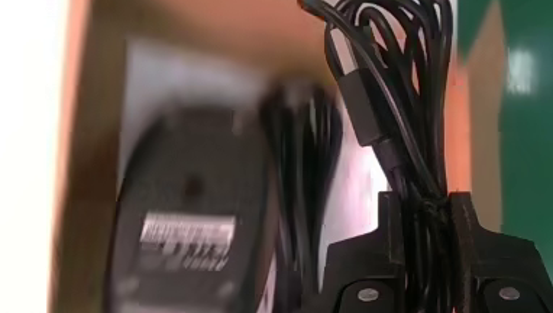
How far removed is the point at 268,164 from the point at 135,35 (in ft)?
0.265

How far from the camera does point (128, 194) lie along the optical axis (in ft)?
0.923

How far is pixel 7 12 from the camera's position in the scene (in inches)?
10.90

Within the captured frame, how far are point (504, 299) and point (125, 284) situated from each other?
0.195 metres

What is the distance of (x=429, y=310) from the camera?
14.0 cm

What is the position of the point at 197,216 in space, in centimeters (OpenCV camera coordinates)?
(-3.3, 2.6, 28.2)

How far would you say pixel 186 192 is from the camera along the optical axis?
28.4cm

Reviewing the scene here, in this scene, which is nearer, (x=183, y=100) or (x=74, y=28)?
(x=74, y=28)

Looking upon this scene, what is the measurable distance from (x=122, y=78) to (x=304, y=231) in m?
0.109

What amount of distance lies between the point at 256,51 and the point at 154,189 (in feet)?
0.283

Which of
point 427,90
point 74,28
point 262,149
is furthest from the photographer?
point 262,149

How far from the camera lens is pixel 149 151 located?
0.288 m

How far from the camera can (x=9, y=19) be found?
0.909ft

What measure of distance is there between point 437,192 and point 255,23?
0.174m

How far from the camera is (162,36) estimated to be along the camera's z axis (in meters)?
0.303

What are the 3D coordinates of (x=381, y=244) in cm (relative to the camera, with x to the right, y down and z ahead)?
(2.2, 1.8, 12.9)

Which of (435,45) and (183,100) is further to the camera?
(183,100)

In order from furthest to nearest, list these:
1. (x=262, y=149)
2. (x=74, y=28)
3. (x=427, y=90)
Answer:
(x=262, y=149)
(x=74, y=28)
(x=427, y=90)

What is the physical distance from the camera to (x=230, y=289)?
280 millimetres

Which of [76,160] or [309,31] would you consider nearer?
[76,160]

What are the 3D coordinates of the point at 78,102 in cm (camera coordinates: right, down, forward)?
(-7.2, -1.9, 25.3)

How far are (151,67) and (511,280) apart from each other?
225 millimetres

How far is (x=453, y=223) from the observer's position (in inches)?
5.35
